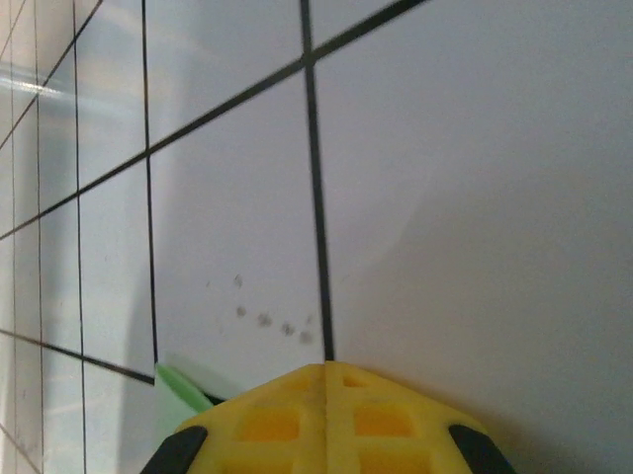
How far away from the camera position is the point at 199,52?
0.144 metres

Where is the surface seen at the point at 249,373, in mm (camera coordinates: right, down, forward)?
(-21, 41, 122)

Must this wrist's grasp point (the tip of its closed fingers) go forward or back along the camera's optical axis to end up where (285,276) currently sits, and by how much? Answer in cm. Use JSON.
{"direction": "forward", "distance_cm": 1.8}

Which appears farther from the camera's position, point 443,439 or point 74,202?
point 74,202

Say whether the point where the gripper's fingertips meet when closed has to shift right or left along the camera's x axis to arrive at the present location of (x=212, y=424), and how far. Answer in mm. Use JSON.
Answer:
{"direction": "left", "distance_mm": 20}

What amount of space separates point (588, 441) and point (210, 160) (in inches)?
4.98

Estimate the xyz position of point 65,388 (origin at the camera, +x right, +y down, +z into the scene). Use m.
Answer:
(-0.166, 0.098, 0.256)

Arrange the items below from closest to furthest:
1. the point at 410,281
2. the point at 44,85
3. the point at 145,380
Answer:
the point at 410,281 → the point at 145,380 → the point at 44,85

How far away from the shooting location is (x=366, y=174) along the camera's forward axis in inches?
3.63

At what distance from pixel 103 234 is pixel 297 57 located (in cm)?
15.6

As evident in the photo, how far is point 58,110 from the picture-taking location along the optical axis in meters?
0.271

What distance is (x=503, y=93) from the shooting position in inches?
2.80

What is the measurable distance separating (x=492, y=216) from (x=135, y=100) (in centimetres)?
17.1

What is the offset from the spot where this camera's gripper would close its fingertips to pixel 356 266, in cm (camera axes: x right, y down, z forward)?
(0.8, -2.8, 0.1)

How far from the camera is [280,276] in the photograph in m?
0.112

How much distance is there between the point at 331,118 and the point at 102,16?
191 mm

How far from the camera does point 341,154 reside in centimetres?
9.7

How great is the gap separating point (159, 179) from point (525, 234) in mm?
143

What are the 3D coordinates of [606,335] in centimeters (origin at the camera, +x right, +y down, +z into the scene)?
(4.6, 1.5, 6.1)

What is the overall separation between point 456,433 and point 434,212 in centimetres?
4.1

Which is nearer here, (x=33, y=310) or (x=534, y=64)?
(x=534, y=64)

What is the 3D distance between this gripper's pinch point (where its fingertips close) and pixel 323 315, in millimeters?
17

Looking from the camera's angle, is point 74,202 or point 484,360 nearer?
point 484,360

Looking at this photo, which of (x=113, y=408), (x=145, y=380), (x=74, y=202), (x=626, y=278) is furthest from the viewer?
(x=74, y=202)

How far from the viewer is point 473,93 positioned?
0.246ft

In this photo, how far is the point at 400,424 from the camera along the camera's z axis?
7.1 centimetres

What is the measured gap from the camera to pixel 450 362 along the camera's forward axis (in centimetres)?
7.8
